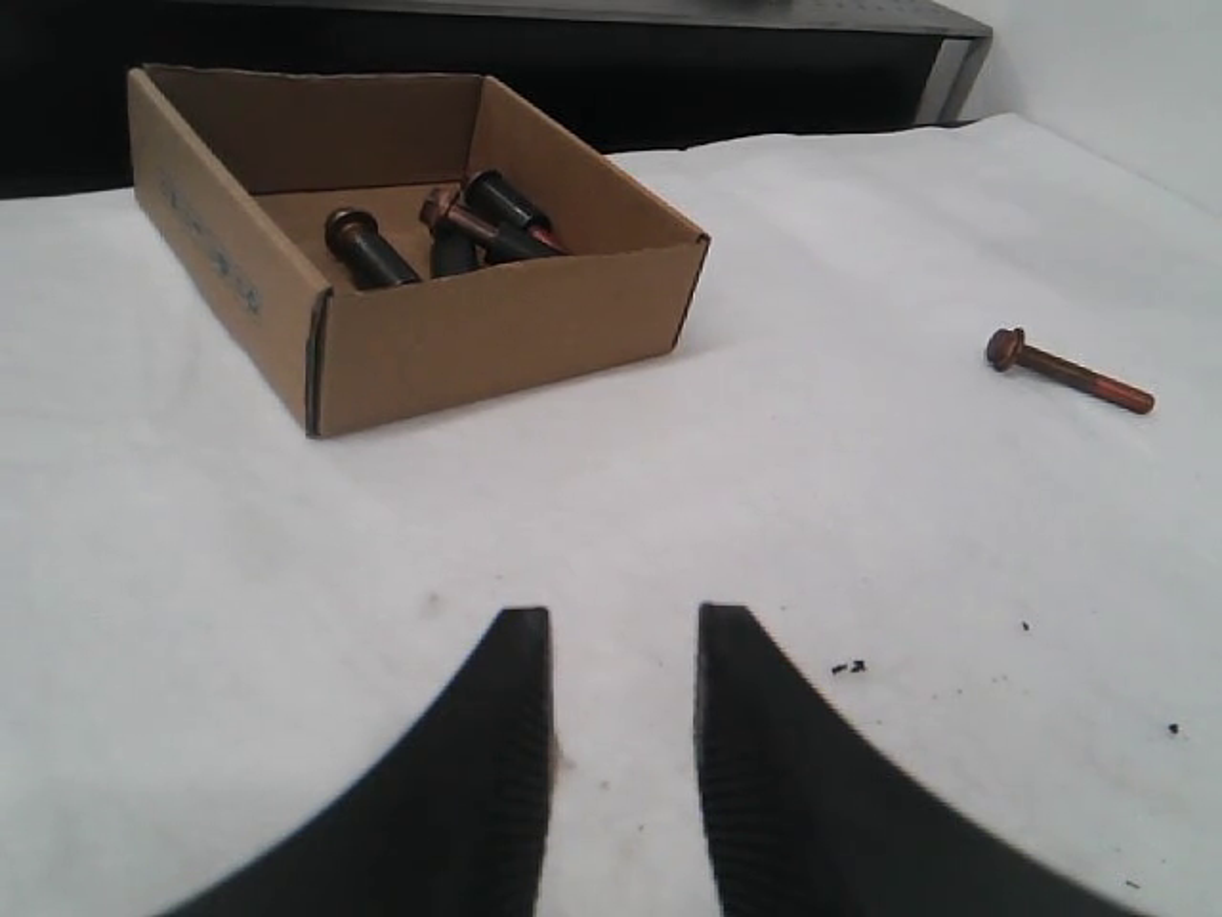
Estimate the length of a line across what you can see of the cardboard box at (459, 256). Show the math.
Actual size: about 18.3 cm
Opposite edges: (174, 249), (700, 263)
Size in the image = sqrt((700 - 174)^2 + (263 - 249)^2) = 526 px
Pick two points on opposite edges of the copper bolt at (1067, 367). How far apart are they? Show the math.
Actual size: about 6.9 cm
Opposite edges: (990, 344), (1147, 391)
Size in the image = sqrt((1147 - 990)^2 + (391 - 344)^2) = 164 px
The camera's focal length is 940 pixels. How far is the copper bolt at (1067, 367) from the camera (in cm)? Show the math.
Depth = focal length * actual size / size in the image = 940 * 6.9 / 164 = 39.5 cm
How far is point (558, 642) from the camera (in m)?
0.241
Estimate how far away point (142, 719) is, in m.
0.199
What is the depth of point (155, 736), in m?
0.197
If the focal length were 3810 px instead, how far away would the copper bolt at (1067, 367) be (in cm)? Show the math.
Depth = focal length * actual size / size in the image = 3810 * 6.9 / 164 = 160.3 cm
